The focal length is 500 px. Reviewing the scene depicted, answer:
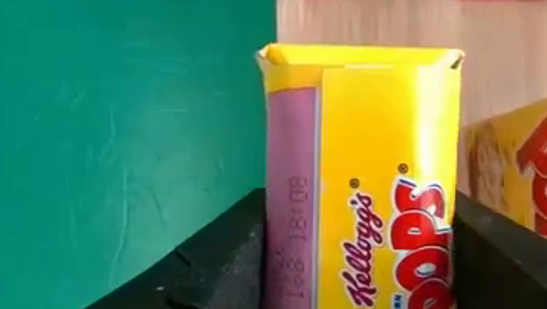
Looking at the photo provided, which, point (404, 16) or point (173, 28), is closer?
point (404, 16)

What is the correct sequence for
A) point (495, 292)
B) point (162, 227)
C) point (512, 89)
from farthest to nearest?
point (162, 227)
point (512, 89)
point (495, 292)

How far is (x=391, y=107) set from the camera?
81mm

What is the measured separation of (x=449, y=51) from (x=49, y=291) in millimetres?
247

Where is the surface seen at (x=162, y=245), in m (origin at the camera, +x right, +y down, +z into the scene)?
(-0.056, 0.047, 0.265)

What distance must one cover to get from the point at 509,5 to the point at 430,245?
18.5 cm

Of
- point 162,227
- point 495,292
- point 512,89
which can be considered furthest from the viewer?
point 162,227

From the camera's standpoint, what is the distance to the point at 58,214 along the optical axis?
0.882 ft

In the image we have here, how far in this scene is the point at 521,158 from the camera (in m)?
0.16

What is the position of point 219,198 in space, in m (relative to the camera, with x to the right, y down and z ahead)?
(-0.028, 0.022, 0.266)

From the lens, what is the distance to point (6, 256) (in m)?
0.27

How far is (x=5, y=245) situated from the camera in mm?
269

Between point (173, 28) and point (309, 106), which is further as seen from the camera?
point (173, 28)

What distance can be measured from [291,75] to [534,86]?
0.18 metres

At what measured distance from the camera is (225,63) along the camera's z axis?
27.1 cm

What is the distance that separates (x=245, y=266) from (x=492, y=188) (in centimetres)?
14.2

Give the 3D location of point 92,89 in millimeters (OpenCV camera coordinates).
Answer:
(-96, -35, 273)

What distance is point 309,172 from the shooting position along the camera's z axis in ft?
0.28

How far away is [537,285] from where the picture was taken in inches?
2.52

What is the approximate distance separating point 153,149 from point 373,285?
0.670ft

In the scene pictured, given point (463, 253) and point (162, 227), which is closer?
point (463, 253)

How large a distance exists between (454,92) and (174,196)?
202 mm

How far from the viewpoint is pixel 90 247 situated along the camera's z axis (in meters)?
0.27
